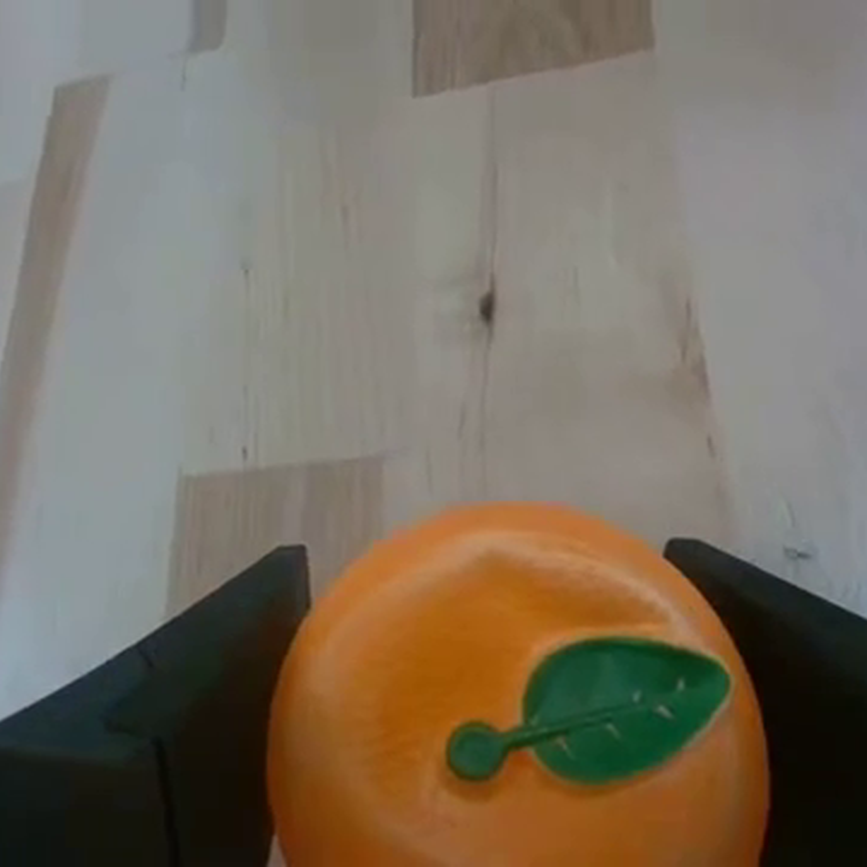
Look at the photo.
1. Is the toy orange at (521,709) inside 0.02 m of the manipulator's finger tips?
No.
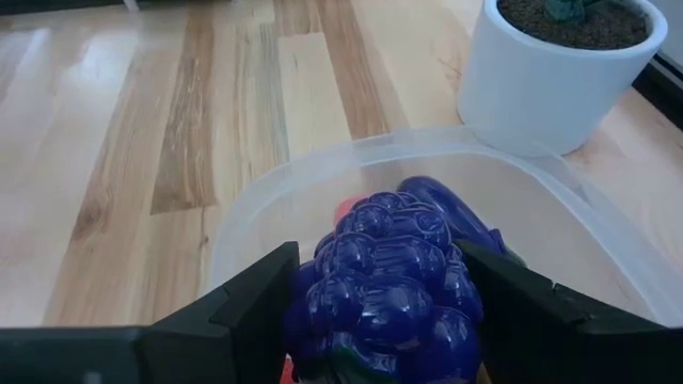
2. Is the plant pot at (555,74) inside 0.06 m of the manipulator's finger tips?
No.
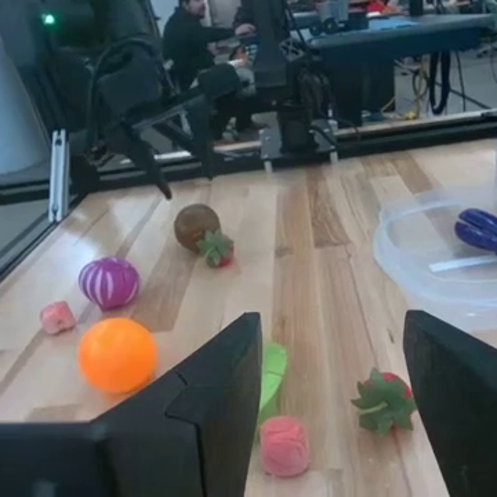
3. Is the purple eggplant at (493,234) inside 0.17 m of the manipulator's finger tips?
No.
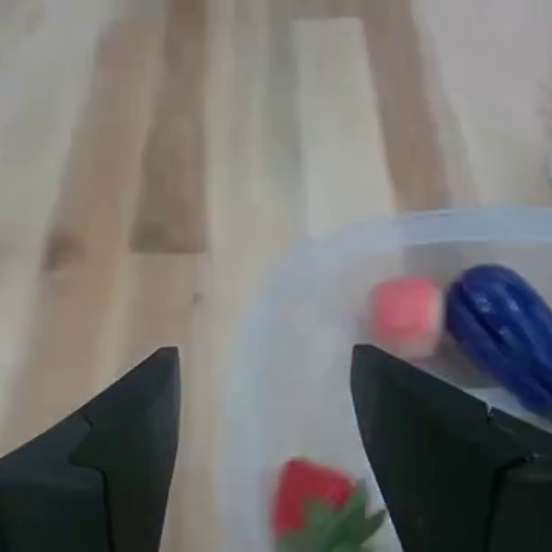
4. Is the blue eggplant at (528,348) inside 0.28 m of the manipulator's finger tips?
Yes.
